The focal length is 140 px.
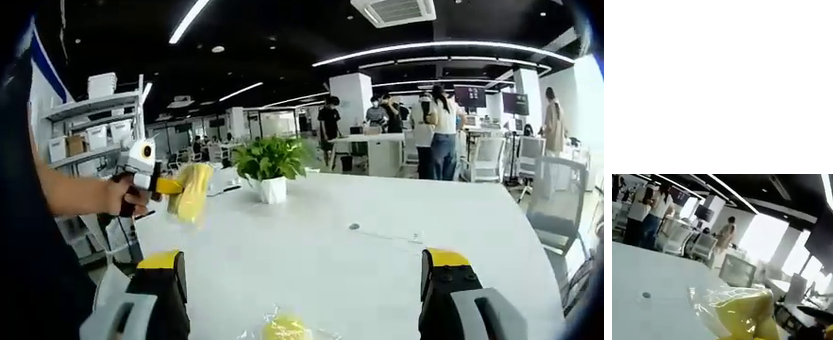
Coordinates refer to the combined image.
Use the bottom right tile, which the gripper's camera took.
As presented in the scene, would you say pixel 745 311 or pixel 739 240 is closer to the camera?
pixel 745 311

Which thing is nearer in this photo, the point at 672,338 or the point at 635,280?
the point at 672,338

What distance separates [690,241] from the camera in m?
2.960

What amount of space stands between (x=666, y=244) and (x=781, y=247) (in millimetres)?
2967

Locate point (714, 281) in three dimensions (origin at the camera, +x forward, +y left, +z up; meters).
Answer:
(0.997, 0.061, -0.175)

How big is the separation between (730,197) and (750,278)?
158.57 inches

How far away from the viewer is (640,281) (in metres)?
0.570

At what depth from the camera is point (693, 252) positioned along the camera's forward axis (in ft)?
9.579

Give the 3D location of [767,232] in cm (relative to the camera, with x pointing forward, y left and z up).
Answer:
(416.3, -134.9, 75.5)

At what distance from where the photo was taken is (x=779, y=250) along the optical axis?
377.3 cm

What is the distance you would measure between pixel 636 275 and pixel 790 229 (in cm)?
397.2

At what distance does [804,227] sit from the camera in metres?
3.434

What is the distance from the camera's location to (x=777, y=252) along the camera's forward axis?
379.0 centimetres

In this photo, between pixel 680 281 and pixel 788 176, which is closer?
pixel 680 281

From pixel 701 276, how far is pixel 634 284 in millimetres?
512

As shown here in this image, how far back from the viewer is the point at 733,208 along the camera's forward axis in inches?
207.17

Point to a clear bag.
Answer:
(737, 311)

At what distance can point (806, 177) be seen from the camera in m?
1.922
